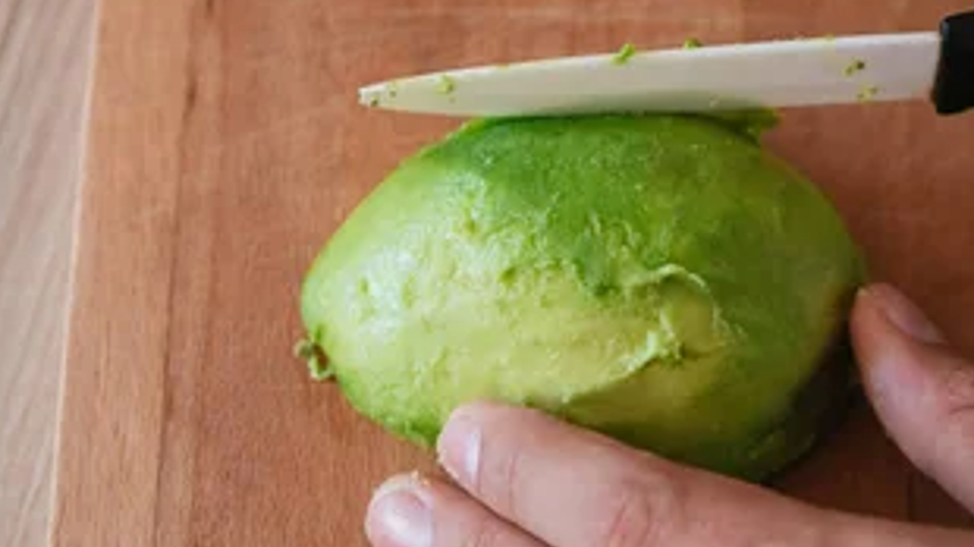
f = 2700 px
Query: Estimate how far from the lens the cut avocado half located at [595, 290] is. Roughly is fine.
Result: ~47 cm
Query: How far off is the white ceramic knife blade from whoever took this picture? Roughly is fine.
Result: ~48 cm
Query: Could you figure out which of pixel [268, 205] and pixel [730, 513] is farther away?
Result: pixel [268, 205]
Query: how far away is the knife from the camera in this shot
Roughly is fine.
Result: ~49 cm
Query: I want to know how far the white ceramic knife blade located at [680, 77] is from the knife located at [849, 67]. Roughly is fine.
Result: ~3 cm
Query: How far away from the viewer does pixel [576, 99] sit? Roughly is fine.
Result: ~49 cm
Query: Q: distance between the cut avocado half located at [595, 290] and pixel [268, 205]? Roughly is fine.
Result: ~8 cm
